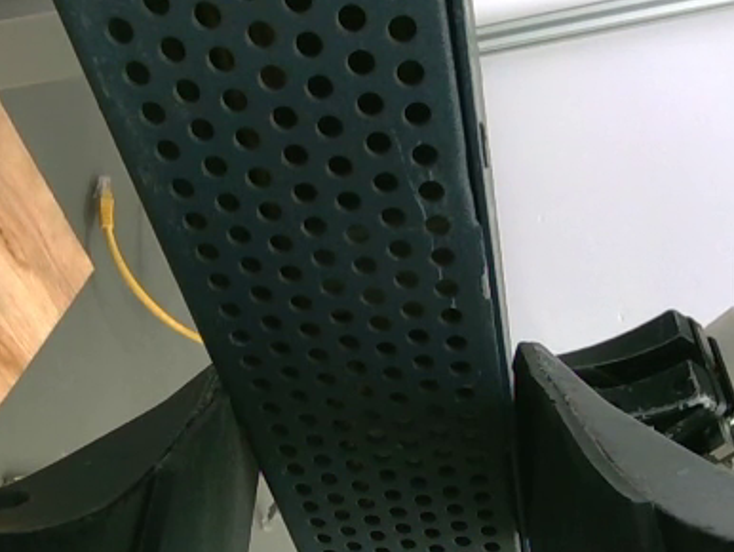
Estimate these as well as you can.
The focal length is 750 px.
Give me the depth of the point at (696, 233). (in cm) The point at (696, 233) sits about 89.0 centimetres away.
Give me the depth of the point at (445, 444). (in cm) The point at (445, 444) sits about 11.7 centimetres away.
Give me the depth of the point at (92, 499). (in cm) The point at (92, 499) sits about 7.4 centimetres away.
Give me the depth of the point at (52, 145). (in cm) The point at (52, 145) sits about 51.3 centimetres away.
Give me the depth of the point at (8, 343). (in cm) The point at (8, 343) sits about 44.0 centimetres away.
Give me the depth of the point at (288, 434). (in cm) The point at (288, 434) sits about 11.9 centimetres away.
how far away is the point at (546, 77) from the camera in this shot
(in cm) 94.1 centimetres, roughly.
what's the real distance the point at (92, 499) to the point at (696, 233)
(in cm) About 92.4 centimetres apart.
